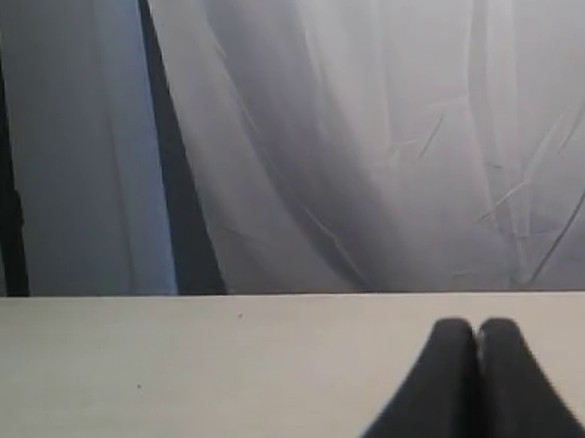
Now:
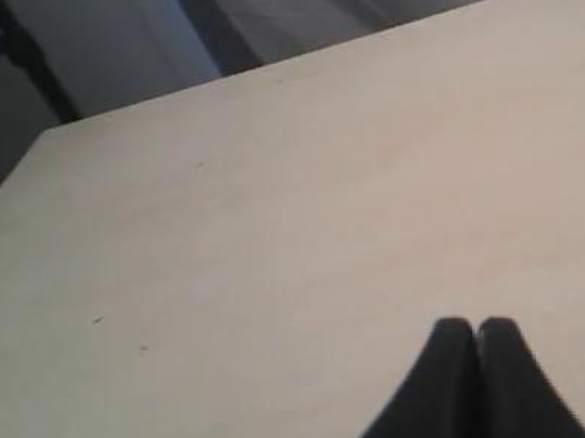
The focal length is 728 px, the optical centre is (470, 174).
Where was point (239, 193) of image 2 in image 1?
[174, 432]
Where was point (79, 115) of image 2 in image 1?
[28, 291]
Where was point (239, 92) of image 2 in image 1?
[202, 316]
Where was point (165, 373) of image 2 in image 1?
out of view
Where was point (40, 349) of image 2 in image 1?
out of view
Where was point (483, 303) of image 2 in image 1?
out of view
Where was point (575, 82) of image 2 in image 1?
hidden
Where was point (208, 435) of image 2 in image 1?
out of view
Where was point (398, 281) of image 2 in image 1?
out of view
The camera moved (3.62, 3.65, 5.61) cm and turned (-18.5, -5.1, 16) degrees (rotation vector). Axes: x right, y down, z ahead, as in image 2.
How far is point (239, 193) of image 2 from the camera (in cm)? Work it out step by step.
In image 1: (174, 432)
Lens distortion: small
Without the rotation = (174, 432) rotated by (18.5, 5.1, -16) degrees = (307, 241)
Parallax in x = 307 - 239 = 68 px
Pixels from centre = 307 - 470 = -163 px
Depth = (focal length * move right - pixels from centre * move ahead) / parallax = (728 * 3.62 - (-163) * 5.61) / 68 = (2635.36 - (-914.43)) / 68 = 3549.79 / 68 = 52.2 cm
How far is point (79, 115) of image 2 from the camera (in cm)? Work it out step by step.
In image 1: (28, 291)
Lens distortion: too large to triangulate
Estimated depth: about 80.8 cm
